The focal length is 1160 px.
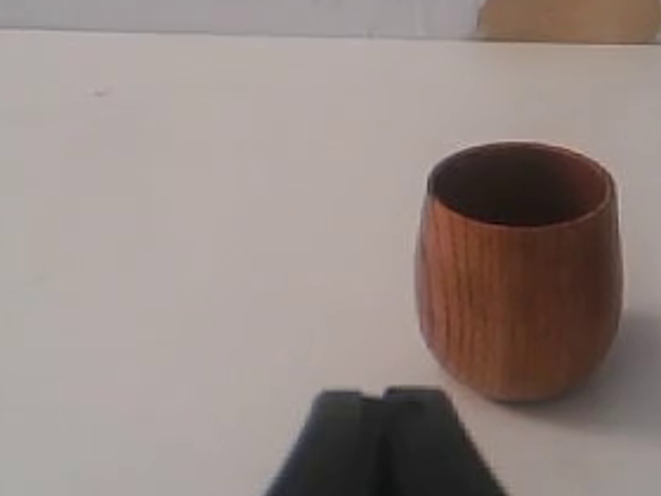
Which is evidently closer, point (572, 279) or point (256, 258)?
point (572, 279)

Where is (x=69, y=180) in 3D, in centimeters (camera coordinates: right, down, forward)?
(-12.9, -3.4, 57.7)

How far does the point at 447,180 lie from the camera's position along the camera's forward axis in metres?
0.44

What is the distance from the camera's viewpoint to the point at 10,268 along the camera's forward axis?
0.51 meters

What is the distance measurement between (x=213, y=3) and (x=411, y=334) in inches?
12.91

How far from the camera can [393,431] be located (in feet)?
0.35

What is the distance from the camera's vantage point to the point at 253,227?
534mm

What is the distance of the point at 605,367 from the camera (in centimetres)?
44.4

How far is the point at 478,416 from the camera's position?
1.387 ft

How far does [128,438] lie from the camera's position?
1.374 ft

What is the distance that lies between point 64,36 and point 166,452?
1.315ft

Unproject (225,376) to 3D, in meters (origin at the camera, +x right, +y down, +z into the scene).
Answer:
(-0.040, 0.048, 0.446)

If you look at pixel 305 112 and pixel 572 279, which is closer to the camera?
pixel 572 279

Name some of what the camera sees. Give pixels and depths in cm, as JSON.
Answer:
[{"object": "wooden cup", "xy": [522, 270], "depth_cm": 39.5}]

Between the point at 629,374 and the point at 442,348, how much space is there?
7.3cm

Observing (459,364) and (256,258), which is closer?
(459,364)

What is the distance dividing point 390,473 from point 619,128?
536mm

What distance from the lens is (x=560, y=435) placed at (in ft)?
1.35
